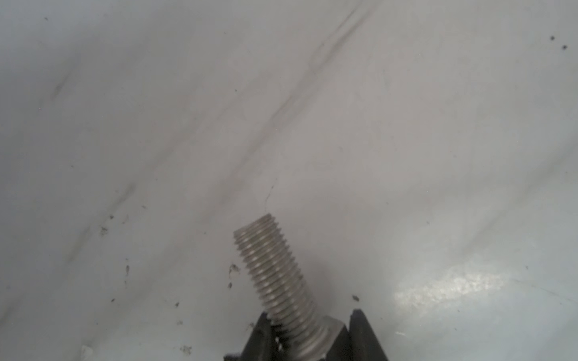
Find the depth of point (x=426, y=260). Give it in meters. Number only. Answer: 0.104
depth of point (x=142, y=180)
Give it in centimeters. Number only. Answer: 12.1
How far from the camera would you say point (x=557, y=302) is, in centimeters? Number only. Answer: 9.7
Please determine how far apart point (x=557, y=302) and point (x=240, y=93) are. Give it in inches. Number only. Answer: 5.9
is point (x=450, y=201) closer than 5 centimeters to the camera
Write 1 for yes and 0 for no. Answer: 0
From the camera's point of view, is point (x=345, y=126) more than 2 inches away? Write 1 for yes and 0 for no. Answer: 1
